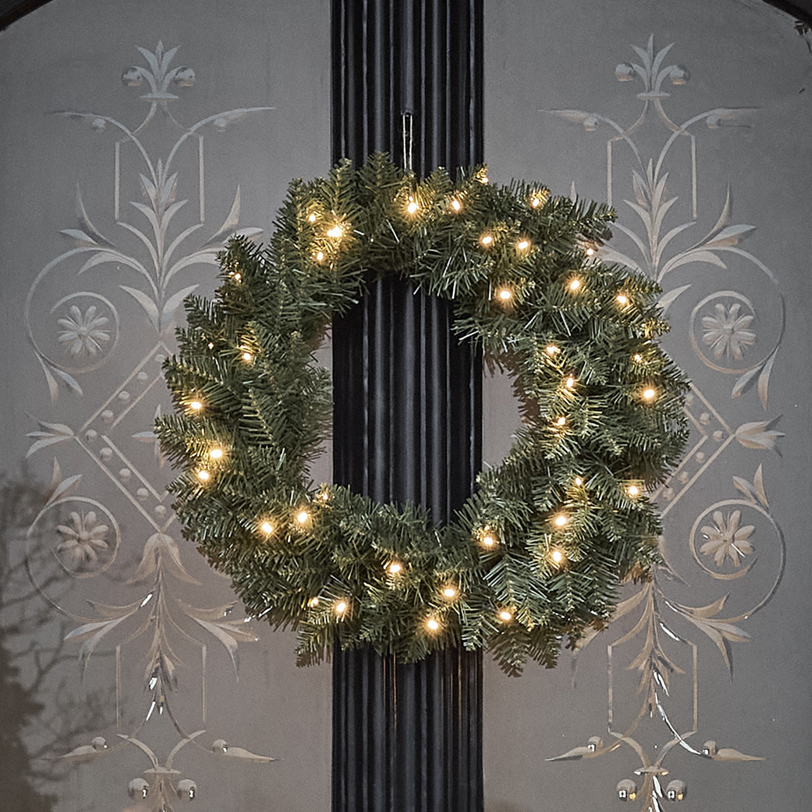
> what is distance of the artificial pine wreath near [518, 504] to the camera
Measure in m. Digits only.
1.27
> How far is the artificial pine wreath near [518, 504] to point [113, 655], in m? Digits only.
0.45
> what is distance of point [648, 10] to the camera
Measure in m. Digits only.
1.40
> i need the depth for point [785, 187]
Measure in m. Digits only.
1.39
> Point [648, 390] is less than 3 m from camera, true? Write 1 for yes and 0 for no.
1
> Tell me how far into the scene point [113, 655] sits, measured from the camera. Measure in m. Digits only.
1.37
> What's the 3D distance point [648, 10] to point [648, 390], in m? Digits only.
0.42
